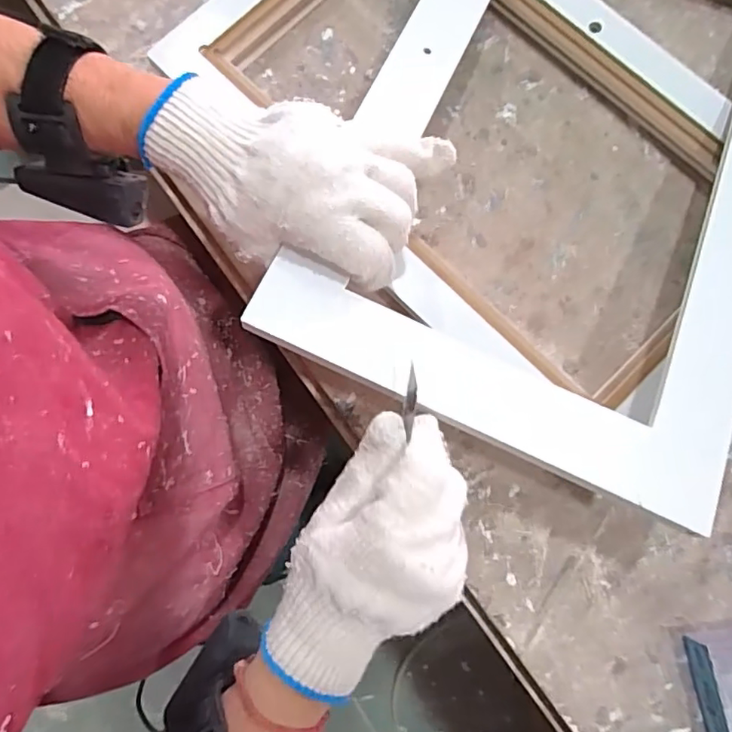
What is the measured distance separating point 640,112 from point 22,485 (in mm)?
441

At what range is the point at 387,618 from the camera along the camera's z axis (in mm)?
260

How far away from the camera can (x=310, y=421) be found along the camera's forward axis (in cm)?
52.1

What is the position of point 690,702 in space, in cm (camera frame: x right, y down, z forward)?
(19.4, 20.1, 35.1)

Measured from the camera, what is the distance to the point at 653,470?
0.295 metres

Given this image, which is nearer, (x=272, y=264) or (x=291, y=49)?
(x=272, y=264)

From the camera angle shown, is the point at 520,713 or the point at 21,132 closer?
the point at 21,132

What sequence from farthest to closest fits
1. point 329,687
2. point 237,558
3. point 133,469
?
point 237,558 → point 329,687 → point 133,469

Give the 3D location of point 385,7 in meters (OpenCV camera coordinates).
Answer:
(0.014, -0.276, 0.430)

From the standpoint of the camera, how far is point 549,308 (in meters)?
0.391

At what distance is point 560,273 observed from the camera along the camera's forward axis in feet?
1.295

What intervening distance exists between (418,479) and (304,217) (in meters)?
0.135

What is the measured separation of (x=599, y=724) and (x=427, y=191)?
35.7 cm

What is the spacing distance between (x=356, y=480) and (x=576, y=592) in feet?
0.595

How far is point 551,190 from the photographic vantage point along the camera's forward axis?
16.03 inches

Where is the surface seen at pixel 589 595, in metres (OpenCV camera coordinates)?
(0.138, 0.142, 0.359)

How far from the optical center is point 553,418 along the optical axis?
293mm

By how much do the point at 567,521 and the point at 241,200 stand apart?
27.8 centimetres

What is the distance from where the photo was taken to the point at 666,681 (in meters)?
0.352

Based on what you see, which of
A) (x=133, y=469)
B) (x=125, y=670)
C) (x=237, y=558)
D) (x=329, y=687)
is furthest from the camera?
(x=237, y=558)

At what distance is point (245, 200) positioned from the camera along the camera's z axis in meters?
0.277

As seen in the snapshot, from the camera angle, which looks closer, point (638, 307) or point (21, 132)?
point (21, 132)

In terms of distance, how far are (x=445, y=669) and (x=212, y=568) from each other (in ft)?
2.869
